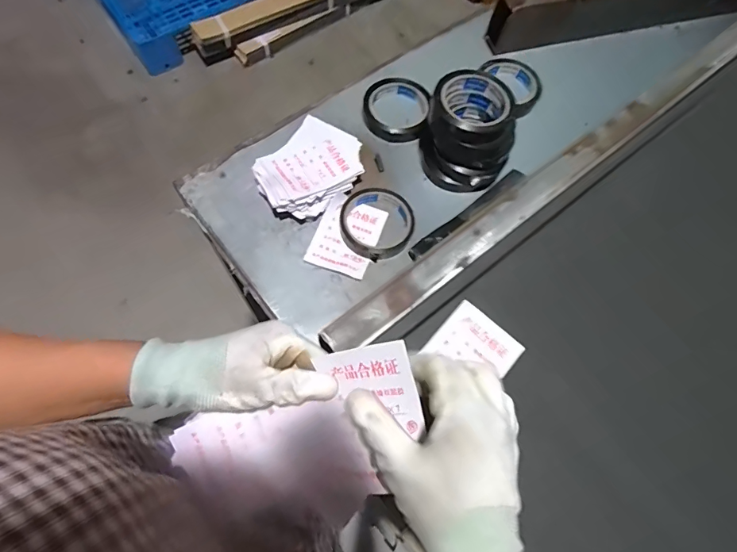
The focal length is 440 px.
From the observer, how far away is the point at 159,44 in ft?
5.381

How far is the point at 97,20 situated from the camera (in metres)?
1.683

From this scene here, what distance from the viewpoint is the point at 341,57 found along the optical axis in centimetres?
189.9

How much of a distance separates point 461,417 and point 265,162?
1.365 feet

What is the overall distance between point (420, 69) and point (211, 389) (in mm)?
604

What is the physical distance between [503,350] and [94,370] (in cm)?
36.5

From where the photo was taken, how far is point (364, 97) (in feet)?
2.063

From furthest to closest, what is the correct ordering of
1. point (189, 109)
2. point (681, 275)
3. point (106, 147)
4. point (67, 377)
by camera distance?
point (189, 109), point (106, 147), point (681, 275), point (67, 377)

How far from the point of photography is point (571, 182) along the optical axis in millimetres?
529

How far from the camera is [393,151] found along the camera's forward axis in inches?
24.48

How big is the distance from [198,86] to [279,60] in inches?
13.19

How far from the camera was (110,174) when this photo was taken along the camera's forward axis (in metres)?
1.617

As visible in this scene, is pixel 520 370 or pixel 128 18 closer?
pixel 520 370

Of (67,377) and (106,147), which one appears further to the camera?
(106,147)

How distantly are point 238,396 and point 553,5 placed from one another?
2.260ft

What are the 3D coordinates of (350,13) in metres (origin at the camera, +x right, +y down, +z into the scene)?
(-0.076, -1.079, 1.826)

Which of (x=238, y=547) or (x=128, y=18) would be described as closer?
(x=238, y=547)

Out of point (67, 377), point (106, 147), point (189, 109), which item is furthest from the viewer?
point (189, 109)

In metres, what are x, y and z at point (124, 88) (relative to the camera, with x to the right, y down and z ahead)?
(-0.953, -0.730, 1.703)

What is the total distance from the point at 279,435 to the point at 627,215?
1.439ft

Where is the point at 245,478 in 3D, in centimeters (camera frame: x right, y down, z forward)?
(-9.7, 15.8, 34.3)

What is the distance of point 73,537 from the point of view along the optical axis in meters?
0.190

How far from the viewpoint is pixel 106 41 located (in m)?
1.661
